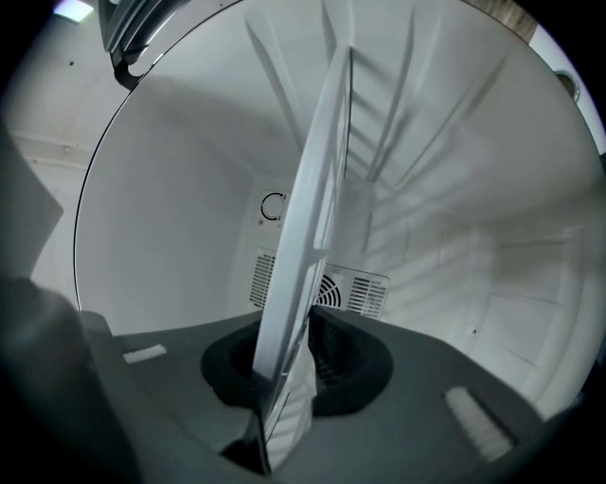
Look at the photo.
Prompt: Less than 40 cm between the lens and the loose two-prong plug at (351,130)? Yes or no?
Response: Not in this picture

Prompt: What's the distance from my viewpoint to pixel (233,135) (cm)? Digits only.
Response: 13.2

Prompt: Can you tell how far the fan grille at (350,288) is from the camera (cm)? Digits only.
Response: 19.7

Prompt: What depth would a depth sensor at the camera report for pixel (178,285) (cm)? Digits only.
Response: 13.5

